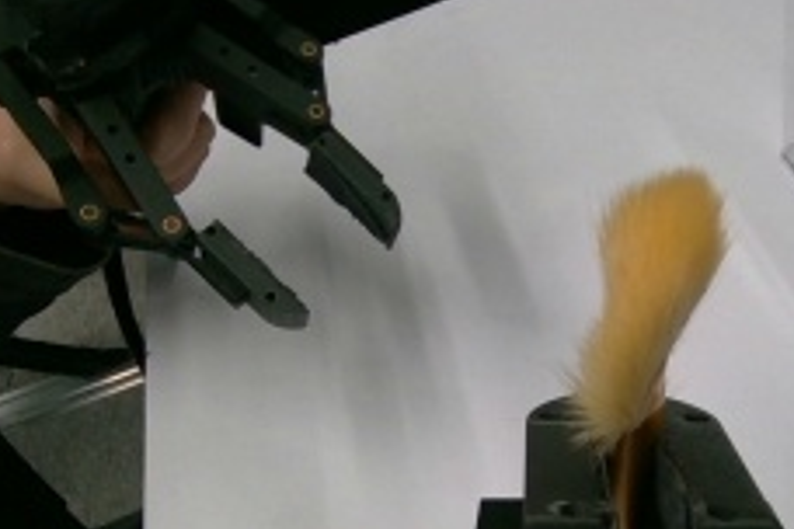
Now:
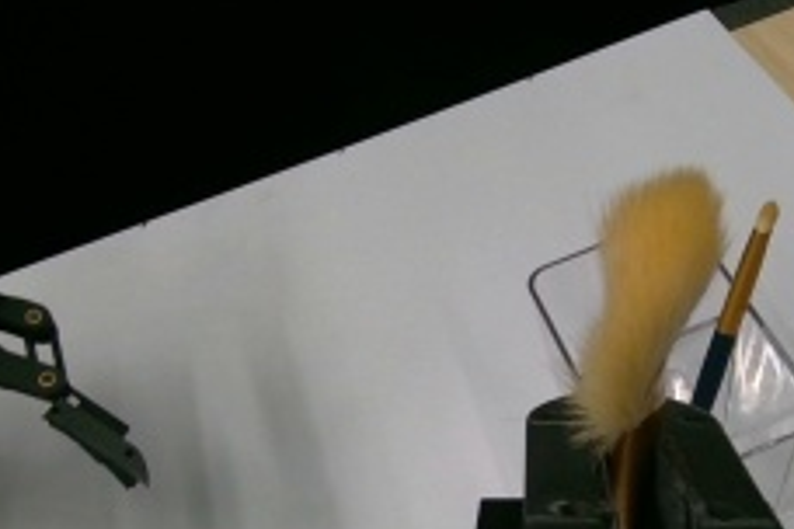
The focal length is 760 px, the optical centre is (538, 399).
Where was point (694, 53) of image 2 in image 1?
out of view
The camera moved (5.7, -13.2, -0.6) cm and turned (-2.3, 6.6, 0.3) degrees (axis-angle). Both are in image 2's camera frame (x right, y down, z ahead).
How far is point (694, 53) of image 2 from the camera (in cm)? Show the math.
In image 1: out of view, so can't triangulate
Depth ≈ 46.2 cm
